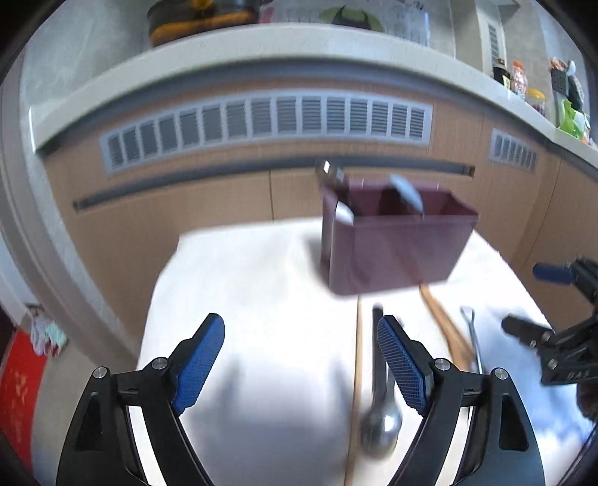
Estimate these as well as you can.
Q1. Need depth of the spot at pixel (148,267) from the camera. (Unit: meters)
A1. 0.43 meters from the camera.

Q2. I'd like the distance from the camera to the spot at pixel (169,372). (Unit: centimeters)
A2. I'd say 6 centimeters.

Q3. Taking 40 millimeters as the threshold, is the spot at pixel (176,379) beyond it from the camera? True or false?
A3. true

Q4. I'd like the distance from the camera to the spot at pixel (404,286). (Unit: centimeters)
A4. About 26 centimeters.

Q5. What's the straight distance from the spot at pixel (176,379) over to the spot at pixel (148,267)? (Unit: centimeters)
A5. I get 46 centimeters.

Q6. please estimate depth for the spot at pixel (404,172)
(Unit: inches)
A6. The spot at pixel (404,172) sits about 15 inches away.

